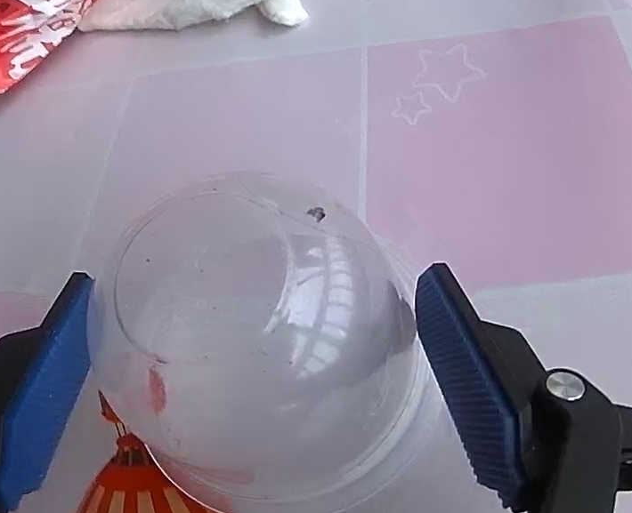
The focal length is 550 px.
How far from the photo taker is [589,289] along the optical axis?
13.6 cm

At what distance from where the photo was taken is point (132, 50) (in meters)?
0.219

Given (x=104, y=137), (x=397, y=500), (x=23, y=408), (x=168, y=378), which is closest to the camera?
(x=23, y=408)

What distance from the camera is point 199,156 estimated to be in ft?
0.605

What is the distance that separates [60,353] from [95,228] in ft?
0.319

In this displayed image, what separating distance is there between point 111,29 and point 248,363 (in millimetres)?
199

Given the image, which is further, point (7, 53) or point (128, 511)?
point (7, 53)

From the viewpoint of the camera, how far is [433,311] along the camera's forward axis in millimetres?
112

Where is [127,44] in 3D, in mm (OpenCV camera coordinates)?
(-85, -94, 222)

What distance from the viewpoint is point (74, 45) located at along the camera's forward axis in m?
0.231

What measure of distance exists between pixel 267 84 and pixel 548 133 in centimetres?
10.1

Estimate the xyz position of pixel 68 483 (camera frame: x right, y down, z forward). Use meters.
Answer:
(-0.069, 0.071, 0.140)

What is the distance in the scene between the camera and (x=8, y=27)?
7.62 inches

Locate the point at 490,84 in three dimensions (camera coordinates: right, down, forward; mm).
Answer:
(60, -55, 171)

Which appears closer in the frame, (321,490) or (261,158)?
(321,490)

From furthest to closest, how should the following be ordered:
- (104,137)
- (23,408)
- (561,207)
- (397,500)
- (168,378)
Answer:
(104,137)
(561,207)
(397,500)
(168,378)
(23,408)

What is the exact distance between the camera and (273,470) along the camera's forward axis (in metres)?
0.116

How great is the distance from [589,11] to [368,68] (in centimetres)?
9.1

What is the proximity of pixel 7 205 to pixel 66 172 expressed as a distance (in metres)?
0.030

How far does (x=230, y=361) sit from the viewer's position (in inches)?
4.03

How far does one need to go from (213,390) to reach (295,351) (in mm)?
18

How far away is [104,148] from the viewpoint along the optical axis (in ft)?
0.643

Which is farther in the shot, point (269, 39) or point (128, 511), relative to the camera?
point (269, 39)
